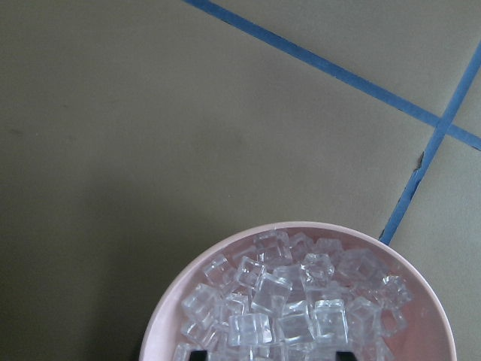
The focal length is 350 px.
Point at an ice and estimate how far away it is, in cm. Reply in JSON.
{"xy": [249, 330], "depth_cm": 24.4}
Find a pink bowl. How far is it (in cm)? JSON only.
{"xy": [426, 341], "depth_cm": 24.0}
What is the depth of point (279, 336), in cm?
25.4
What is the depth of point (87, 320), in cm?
31.5
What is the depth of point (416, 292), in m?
0.230
